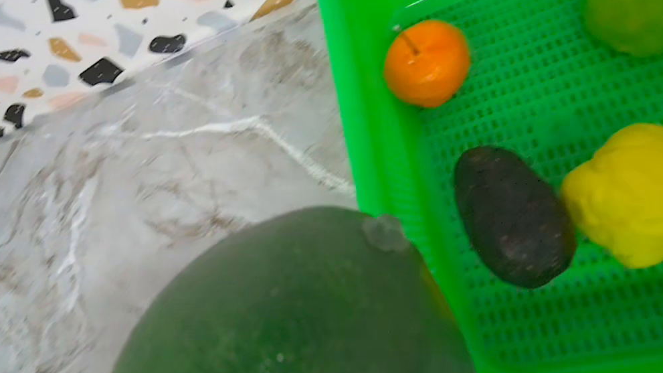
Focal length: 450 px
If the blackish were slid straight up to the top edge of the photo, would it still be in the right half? Yes.
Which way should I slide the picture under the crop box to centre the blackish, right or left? Left.
